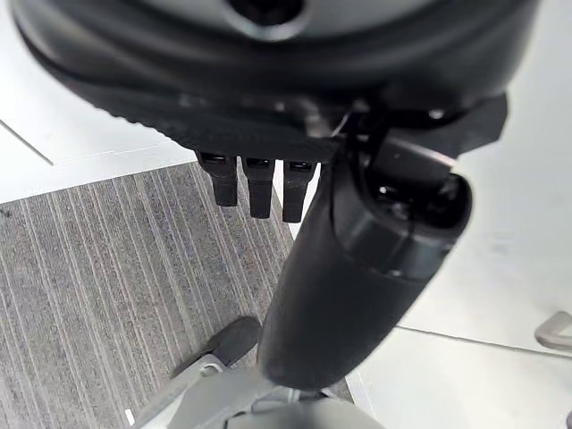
the spot at pixel column 216, row 266 depth (from camera): 62 centimetres
the spot at pixel column 487, row 296 camera distance: 22 centimetres
the spot at pixel column 374, row 339 camera range: 7 centimetres
